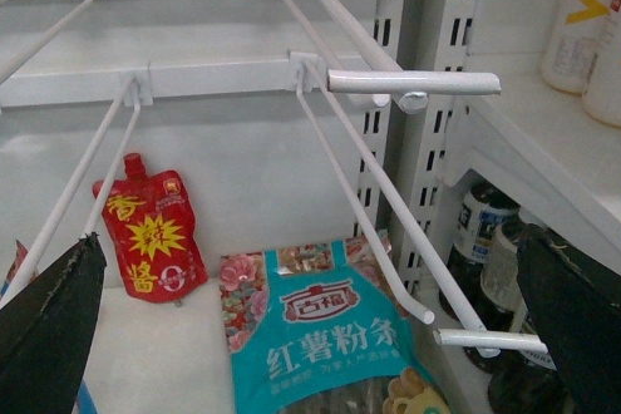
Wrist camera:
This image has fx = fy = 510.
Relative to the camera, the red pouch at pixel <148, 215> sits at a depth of 52.7 cm.
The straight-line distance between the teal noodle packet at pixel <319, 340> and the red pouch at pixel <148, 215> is 21.2 cm.
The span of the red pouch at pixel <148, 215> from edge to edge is 8.9 cm.
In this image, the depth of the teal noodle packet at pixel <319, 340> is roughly 46.5 cm.
